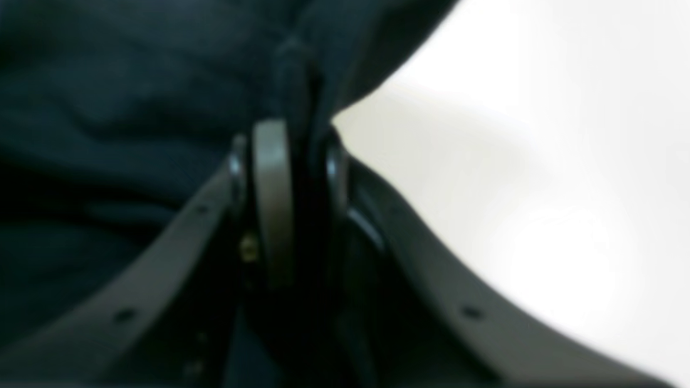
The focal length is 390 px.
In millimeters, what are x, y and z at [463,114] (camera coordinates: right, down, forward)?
(49, -34, 169)

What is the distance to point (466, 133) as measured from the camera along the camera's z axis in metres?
0.17

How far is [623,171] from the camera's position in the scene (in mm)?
178

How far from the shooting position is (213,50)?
0.13m

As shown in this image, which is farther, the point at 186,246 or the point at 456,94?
the point at 456,94

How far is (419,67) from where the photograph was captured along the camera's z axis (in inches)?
6.54

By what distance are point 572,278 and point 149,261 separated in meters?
0.17

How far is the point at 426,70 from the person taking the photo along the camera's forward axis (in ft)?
0.55

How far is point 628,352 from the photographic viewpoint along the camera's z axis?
0.597ft

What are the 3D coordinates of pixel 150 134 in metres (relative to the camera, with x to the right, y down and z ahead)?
(-0.070, -0.021, 0.133)

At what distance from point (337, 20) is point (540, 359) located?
0.12 metres

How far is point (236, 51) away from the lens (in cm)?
13.4

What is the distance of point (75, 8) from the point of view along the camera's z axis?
0.439 feet

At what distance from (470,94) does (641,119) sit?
73 mm

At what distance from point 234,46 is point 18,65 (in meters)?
0.08

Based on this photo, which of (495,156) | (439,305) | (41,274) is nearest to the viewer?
(439,305)

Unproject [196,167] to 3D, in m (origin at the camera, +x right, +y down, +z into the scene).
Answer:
(-0.053, -0.009, 0.132)

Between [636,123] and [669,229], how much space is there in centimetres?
4.8

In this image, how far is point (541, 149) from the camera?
0.569 feet

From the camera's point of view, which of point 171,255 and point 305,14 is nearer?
point 171,255

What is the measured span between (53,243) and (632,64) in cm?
23.9

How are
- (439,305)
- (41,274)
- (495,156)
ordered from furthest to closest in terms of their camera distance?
(495,156)
(41,274)
(439,305)

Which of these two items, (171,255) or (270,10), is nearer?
(171,255)
